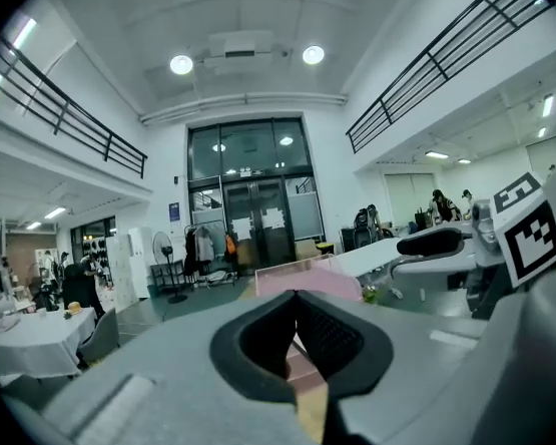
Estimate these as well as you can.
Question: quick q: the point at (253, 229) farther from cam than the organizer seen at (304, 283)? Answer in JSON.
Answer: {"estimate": true}

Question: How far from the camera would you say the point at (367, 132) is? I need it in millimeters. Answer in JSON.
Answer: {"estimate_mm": 3157}

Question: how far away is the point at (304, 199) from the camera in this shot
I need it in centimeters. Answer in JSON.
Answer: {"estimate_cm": 405.3}

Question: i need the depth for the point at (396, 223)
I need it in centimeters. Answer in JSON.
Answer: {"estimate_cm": 385.9}

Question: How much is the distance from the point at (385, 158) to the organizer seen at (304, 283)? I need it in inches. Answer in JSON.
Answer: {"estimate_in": 168.3}

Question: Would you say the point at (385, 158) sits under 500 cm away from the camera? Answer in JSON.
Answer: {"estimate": true}

